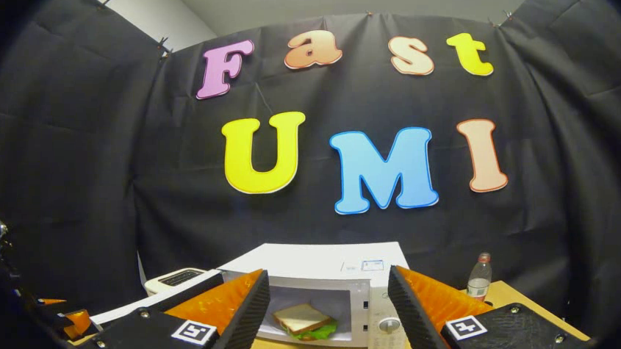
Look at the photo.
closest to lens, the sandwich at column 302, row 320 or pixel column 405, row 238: sandwich at column 302, row 320
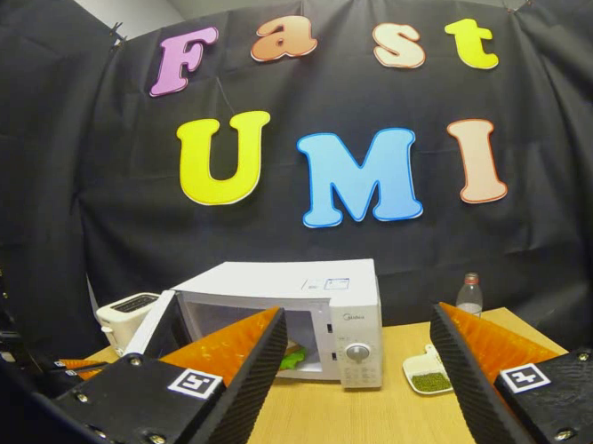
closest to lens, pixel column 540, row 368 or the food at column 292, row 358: pixel column 540, row 368
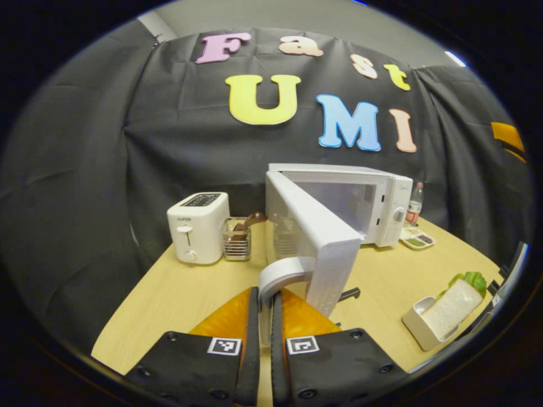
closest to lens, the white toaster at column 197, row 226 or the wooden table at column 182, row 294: wooden table
